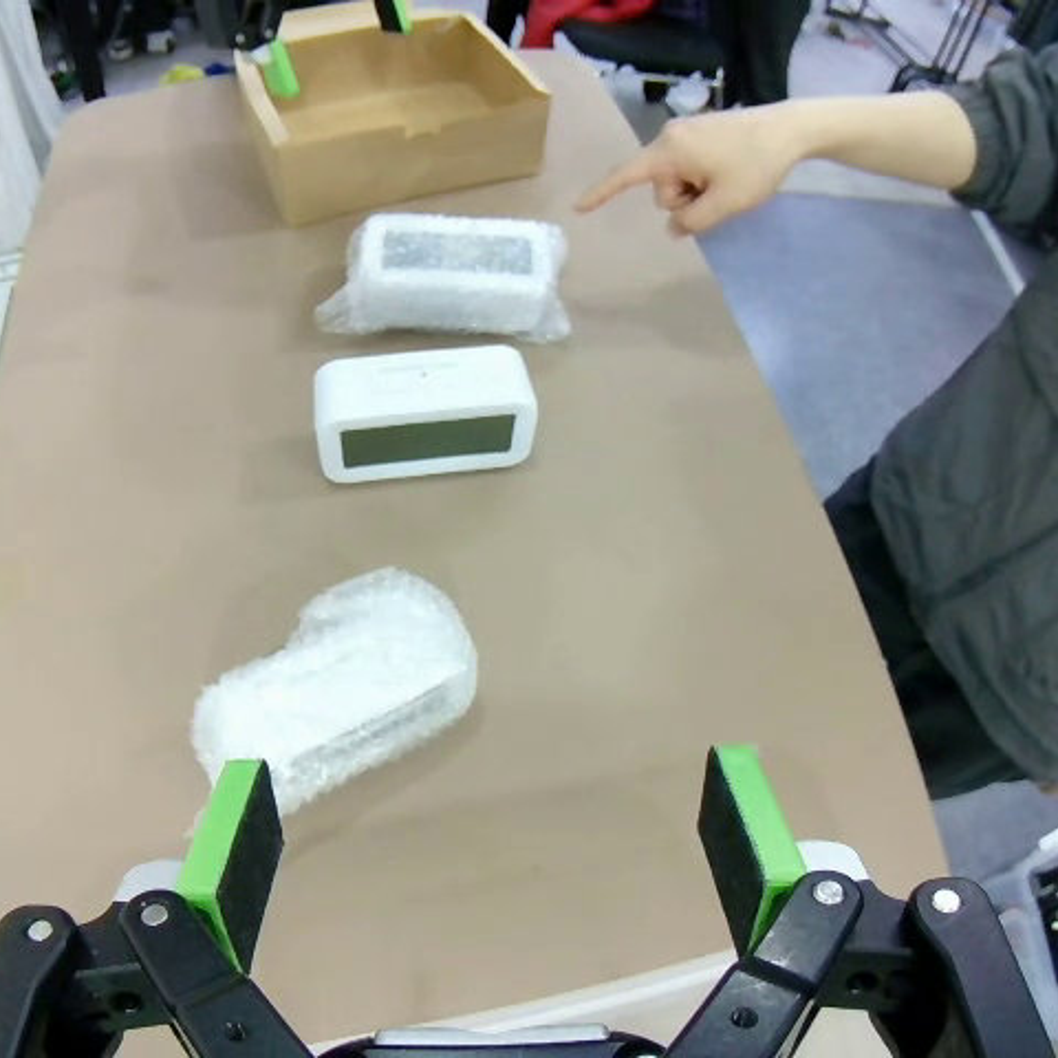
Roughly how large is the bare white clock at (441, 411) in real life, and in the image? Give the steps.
Physical size ≈ 13.5 cm
Edge pixels: (313, 424), (537, 403)
Size in pixels = √((537 - 313)² + (424 - 403)²) = 225 px
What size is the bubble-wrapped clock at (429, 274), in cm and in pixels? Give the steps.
Physical size ≈ 15.2 cm
Edge pixels: (346, 272), (557, 279)
Size in pixels = √((557 - 346)² + (279 - 272)²) = 211 px
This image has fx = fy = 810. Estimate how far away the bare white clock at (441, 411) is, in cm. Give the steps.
Distance from the camera = focal length · physical size / size in pixels = 810 · 13.5 / 225 = 48.6 cm
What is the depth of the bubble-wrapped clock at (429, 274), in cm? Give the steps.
Distance from the camera = focal length · physical size / size in pixels = 810 · 15.2 / 211 = 58.4 cm
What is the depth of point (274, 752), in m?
0.360
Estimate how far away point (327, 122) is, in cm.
71.0
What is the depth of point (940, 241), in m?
2.156
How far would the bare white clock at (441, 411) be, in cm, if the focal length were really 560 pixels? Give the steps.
Distance from the camera = focal length · physical size / size in pixels = 560 · 13.5 / 225 = 33.6 cm
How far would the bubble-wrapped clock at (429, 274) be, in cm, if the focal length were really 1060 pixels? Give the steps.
Distance from the camera = focal length · physical size / size in pixels = 1060 · 15.2 / 211 = 76.4 cm
